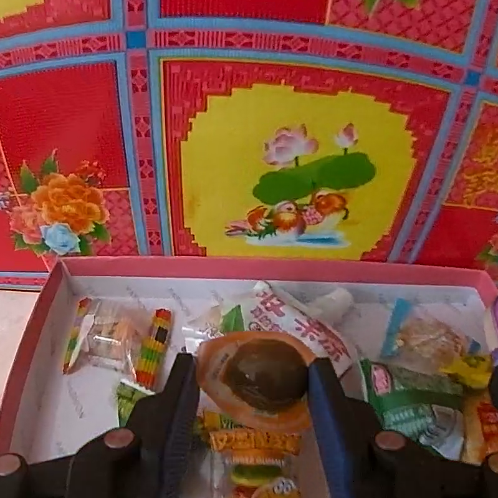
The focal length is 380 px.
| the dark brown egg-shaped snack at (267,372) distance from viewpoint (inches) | 4.5 |
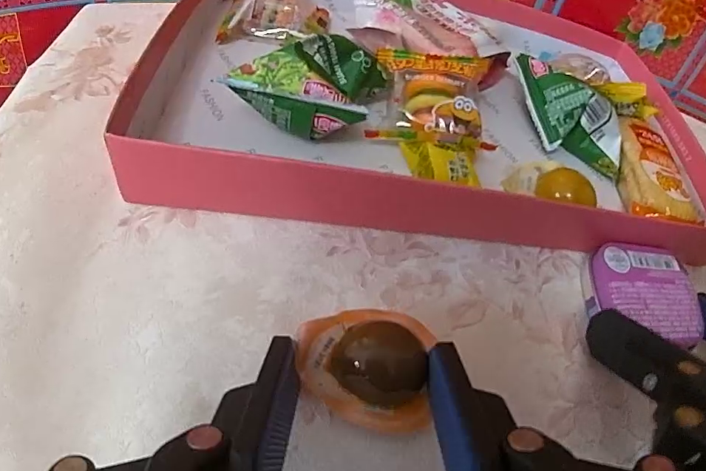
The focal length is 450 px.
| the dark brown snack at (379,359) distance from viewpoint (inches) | 4.5 |
